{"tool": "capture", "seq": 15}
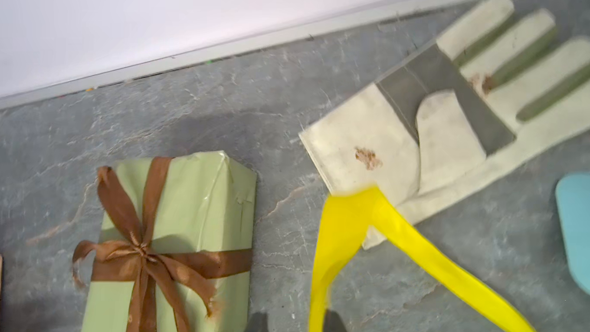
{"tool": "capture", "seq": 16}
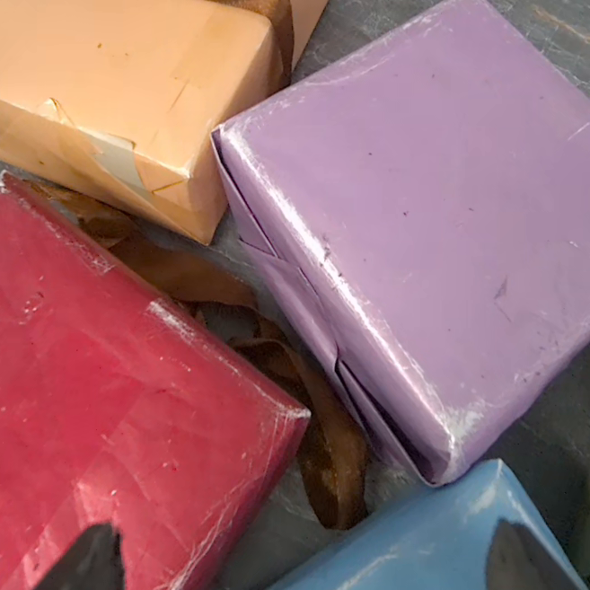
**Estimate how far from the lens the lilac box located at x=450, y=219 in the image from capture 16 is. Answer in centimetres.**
21.2 centimeters

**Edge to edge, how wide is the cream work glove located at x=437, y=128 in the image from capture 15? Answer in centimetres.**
13.9 centimeters

